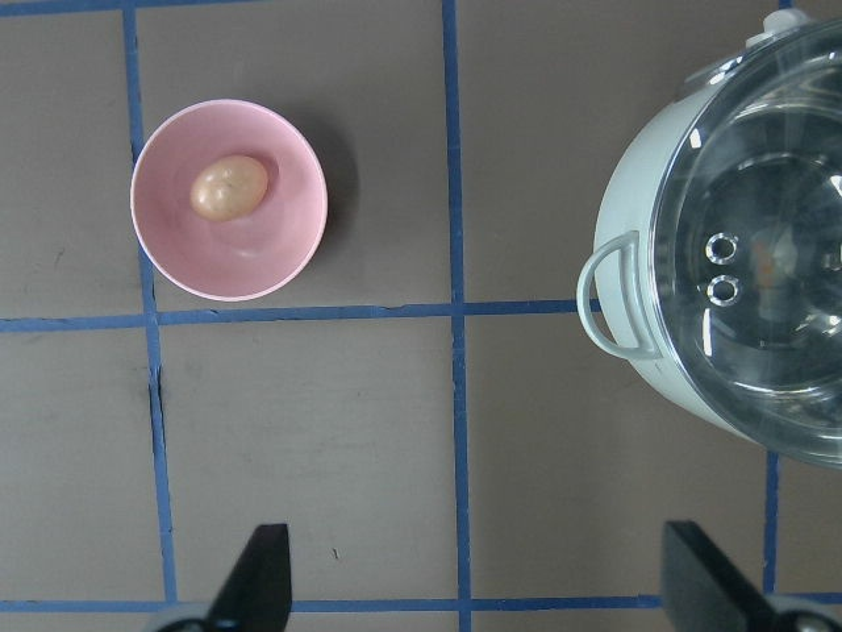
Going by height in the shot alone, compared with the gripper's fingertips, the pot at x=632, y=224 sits higher.
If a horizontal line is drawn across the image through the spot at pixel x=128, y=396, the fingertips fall below it.
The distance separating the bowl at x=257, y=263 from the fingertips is 340 mm.
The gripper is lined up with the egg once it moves 152 mm to the left and 123 mm up.
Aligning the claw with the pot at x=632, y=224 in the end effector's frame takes 106 mm to the right and 91 mm up.
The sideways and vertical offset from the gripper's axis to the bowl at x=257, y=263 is 138 mm to the left and 66 mm up.
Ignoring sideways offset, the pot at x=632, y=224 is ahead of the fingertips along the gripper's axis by 197 mm.
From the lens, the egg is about 438 mm away.
